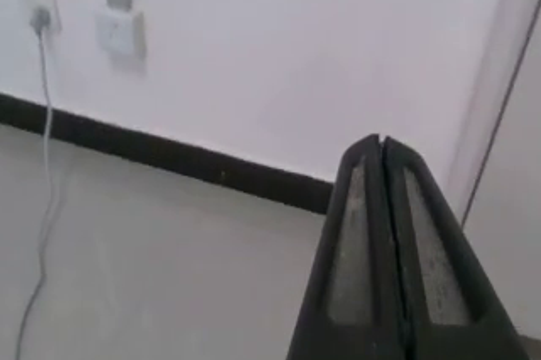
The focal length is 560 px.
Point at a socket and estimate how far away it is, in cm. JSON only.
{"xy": [122, 38], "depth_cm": 63.5}
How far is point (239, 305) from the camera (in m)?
0.618
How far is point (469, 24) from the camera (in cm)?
54.4
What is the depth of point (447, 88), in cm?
58.8
